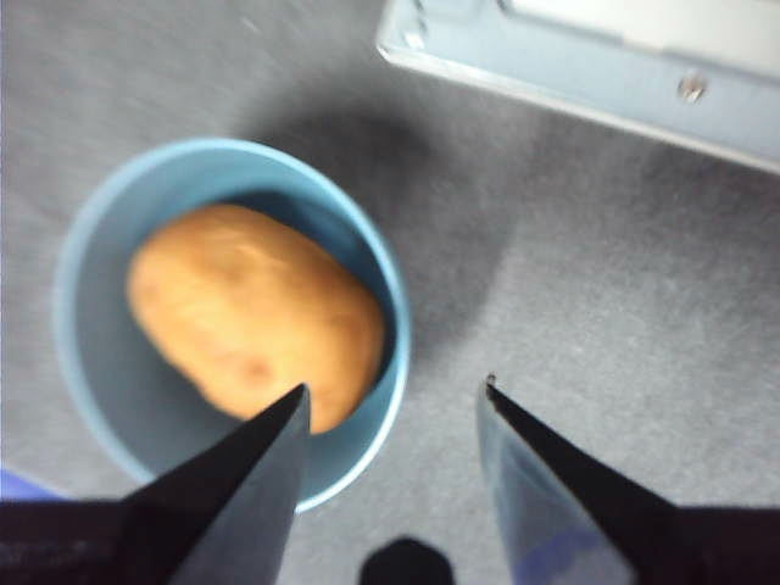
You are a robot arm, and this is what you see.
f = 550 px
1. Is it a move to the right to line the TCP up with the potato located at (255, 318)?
no
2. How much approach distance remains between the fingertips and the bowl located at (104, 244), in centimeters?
6.2 centimeters more.
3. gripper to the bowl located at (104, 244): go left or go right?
Left.
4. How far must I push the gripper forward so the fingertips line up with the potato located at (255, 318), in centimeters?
Looks like 3.8 centimeters.
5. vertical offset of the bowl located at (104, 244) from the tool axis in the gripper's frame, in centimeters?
You'd move 2.0 centimeters up.
